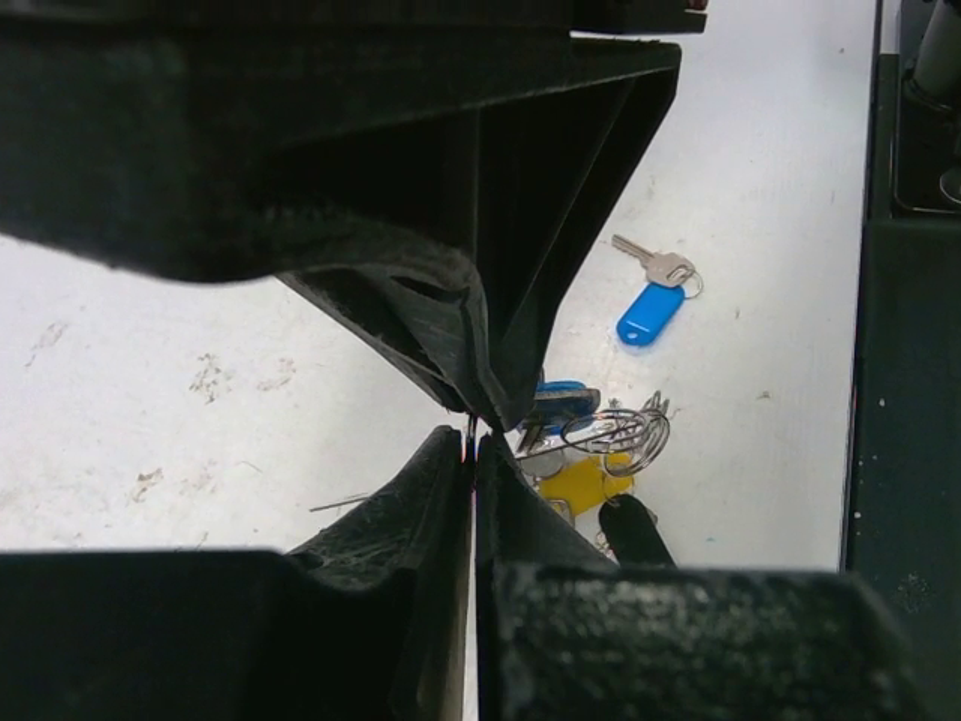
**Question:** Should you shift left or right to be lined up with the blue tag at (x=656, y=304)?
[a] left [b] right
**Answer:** b

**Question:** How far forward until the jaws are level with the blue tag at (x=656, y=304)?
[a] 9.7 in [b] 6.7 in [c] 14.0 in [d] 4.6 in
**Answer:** b

